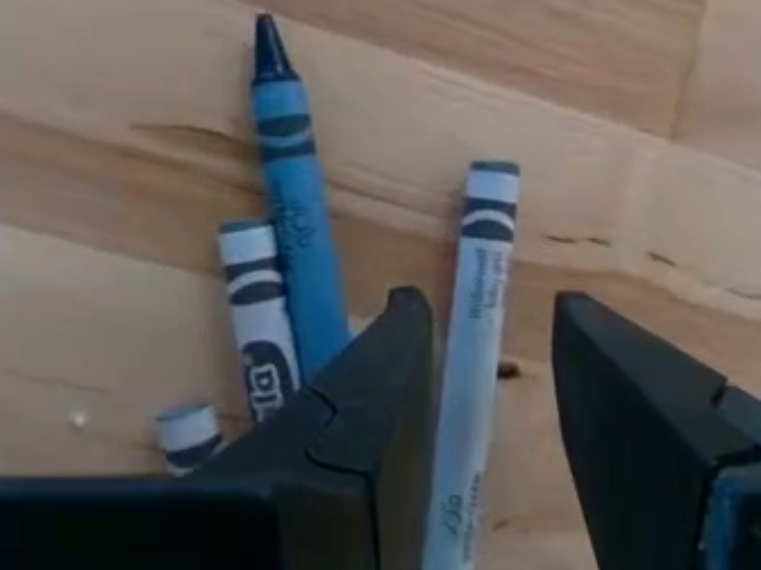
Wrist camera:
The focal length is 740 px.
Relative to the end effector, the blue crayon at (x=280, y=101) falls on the left.
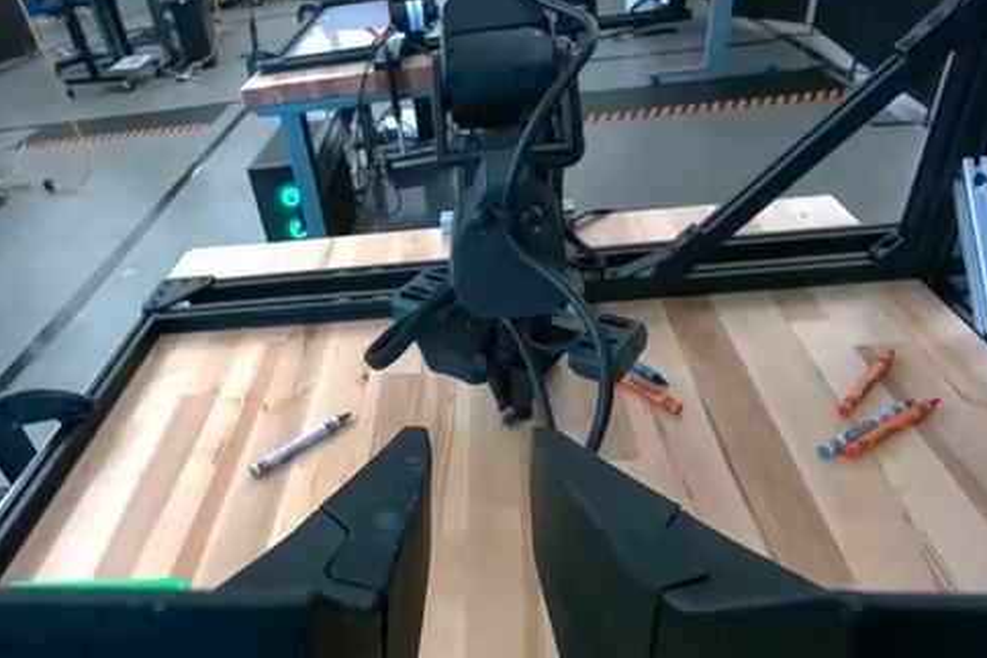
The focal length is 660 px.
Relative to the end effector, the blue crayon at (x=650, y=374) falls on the right.
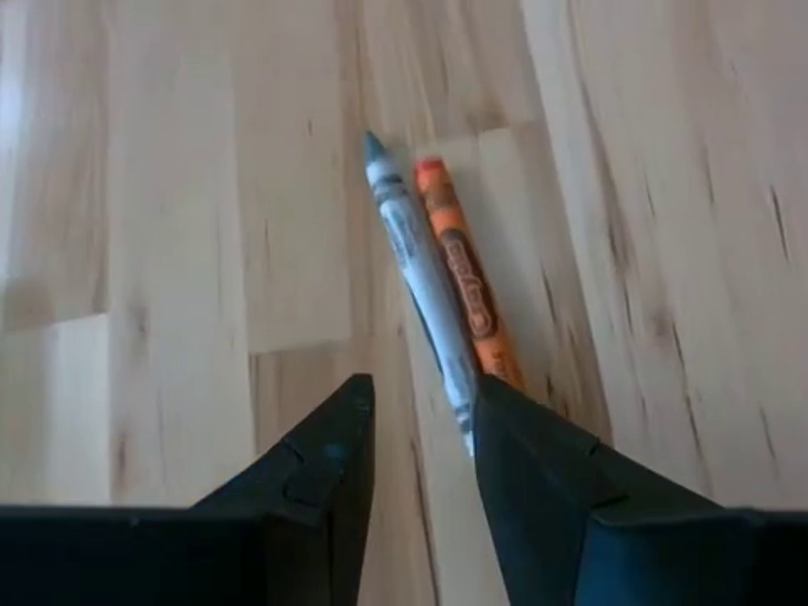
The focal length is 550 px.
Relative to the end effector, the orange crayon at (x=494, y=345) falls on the right.
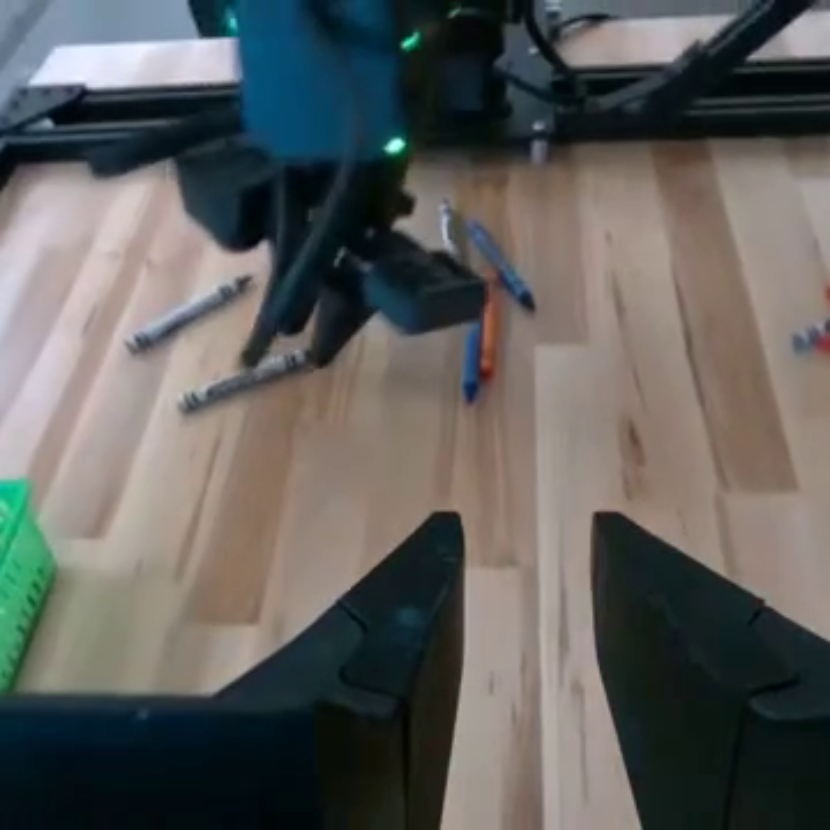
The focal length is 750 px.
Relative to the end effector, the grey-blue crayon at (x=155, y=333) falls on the left.
